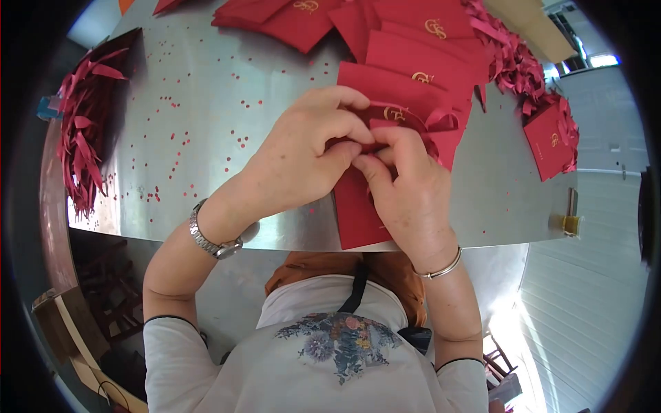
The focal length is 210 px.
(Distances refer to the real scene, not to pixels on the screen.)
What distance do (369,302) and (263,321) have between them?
0.208m

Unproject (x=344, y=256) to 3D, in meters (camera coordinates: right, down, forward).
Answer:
(0.022, 0.081, 0.429)

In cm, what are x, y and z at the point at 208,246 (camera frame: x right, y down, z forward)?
(-11.5, 2.7, 16.9)

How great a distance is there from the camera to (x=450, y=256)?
18.4cm

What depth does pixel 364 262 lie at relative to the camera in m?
0.474

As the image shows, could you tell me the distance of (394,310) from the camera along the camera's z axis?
0.362 m

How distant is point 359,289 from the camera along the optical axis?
36.0 centimetres

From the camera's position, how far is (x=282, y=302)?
36.2cm

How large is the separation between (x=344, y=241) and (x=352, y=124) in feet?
0.469

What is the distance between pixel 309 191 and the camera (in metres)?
0.150

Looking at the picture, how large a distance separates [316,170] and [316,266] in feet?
0.921

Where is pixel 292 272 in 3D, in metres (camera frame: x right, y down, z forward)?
(-0.079, 0.107, 0.393)

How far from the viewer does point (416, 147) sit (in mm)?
145

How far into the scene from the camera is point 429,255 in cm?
17.7

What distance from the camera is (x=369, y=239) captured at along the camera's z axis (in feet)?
0.837
